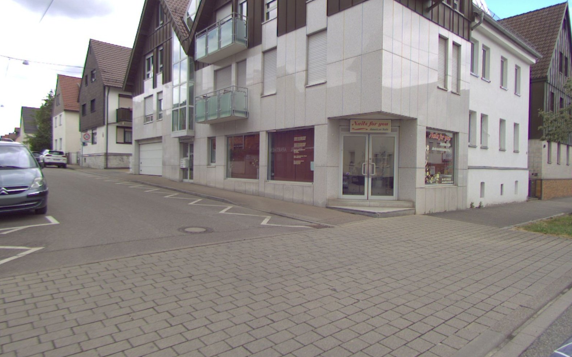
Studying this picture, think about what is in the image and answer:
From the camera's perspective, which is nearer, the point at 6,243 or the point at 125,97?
the point at 6,243

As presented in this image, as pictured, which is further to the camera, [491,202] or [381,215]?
[491,202]

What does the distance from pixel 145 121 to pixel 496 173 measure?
20644mm

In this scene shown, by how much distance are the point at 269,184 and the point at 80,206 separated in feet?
21.4

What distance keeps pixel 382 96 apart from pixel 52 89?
64.9 metres

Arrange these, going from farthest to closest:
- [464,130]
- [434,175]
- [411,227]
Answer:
[464,130], [434,175], [411,227]

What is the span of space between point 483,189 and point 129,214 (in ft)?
45.3

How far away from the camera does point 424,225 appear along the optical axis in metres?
9.22

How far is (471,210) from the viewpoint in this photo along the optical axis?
507 inches

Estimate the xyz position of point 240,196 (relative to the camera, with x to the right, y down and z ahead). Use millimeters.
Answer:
(-1743, 641, 13582)

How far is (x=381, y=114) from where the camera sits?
37.6ft

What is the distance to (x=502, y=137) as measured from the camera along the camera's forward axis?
1709cm

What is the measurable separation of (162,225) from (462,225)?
7522mm

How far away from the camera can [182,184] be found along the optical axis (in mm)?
17265

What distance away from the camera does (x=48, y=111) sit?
57.5 metres

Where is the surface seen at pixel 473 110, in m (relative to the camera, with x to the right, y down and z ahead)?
(7.62, -2.67, 14.80)

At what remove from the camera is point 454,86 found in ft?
43.3

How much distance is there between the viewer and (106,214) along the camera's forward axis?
28.8 feet

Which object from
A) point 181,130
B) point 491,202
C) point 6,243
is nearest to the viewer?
point 6,243

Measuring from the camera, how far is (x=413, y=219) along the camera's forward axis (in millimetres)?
10097

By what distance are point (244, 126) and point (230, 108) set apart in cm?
103

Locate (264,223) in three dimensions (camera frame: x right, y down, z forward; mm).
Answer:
(-517, 1041, 8632)

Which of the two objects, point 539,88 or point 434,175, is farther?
point 539,88
